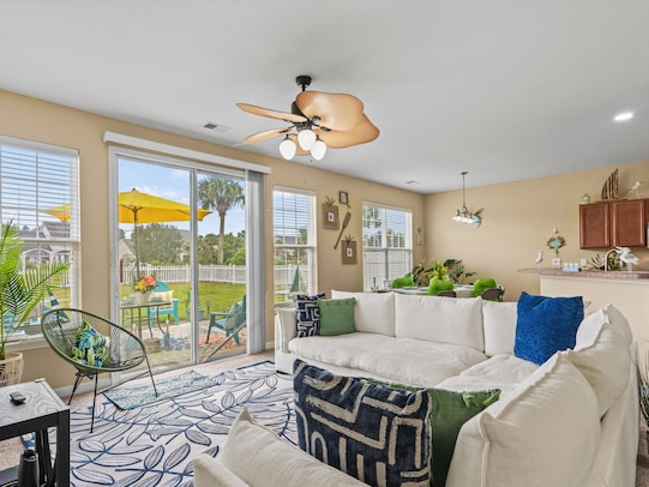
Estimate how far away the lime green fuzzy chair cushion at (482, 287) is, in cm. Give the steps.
Endpoints: (471, 294), (496, 283)
Physical span ≈ 36.8 cm
Span in pixels = √((496 − 471)² + (294 − 283)²) = 27 px
Focal length ≈ 380 px
Distance from the camera = focal length × physical span / span in pixels = 380 × 36.8 / 27 = 517.9 cm
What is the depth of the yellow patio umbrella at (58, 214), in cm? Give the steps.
Endpoints: (45, 212), (71, 212)
Physical span ≈ 23.5 cm
Span in pixels = 71 − 45 = 26 px
Distance from the camera = focal length × physical span / span in pixels = 380 × 23.5 / 26 = 343.5 cm
